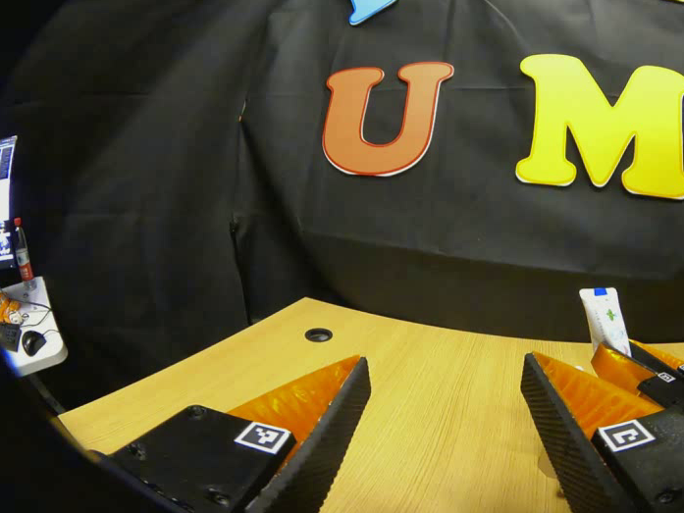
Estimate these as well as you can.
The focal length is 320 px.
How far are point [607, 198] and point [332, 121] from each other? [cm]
55.2 cm
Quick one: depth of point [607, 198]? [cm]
34.8 cm
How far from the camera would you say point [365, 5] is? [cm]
54.2 cm
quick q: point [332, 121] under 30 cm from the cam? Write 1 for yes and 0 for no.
0
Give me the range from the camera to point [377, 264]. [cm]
58.2 cm
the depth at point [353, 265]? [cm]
61.1 cm
